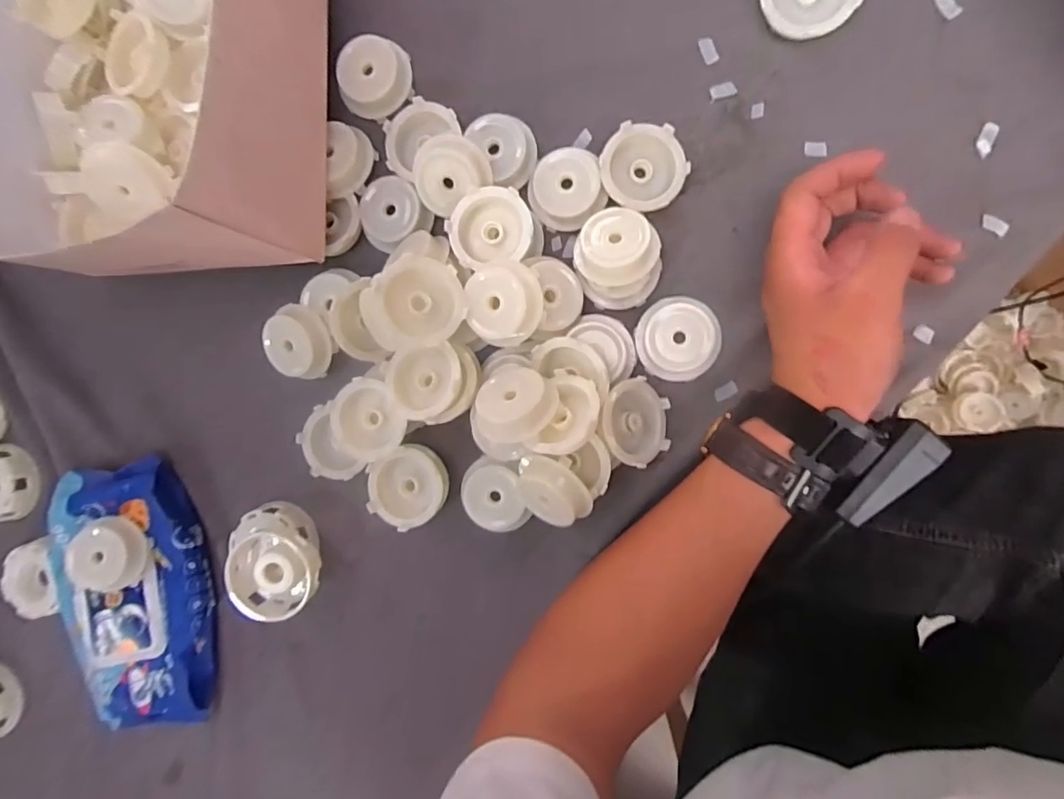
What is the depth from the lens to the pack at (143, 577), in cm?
41.6
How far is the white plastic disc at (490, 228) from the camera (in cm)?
35.1
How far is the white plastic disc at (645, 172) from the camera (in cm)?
35.0
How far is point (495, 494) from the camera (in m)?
0.36
